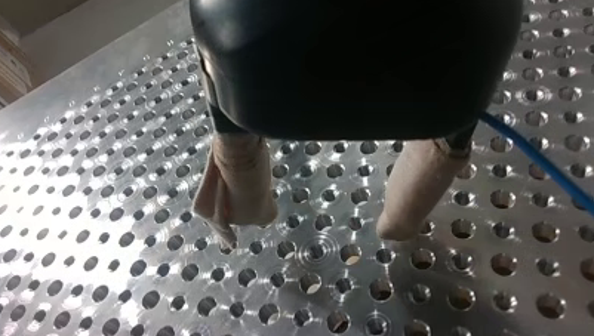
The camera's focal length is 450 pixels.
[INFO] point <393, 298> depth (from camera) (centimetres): 16
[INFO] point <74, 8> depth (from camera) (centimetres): 226
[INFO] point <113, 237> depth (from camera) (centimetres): 23
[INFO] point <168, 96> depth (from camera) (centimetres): 29
